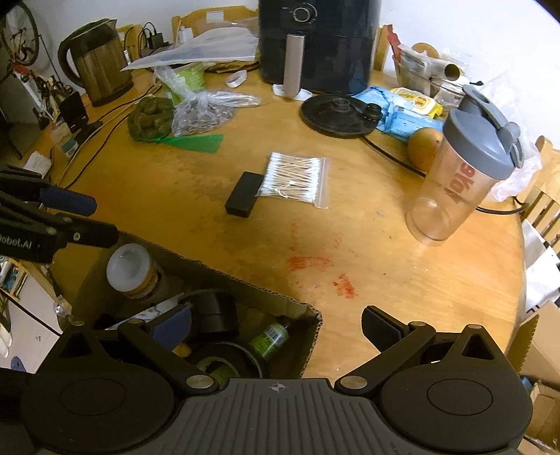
Query: Planning a pinch grasp on the small green bottle: how wide is it (mm)?
Result: approximately 21 millimeters
Query: Measure how far the black lid located at (340, 114) and the air fryer located at (319, 42) are from each other. Give it in mm.
Result: approximately 160 millimeters
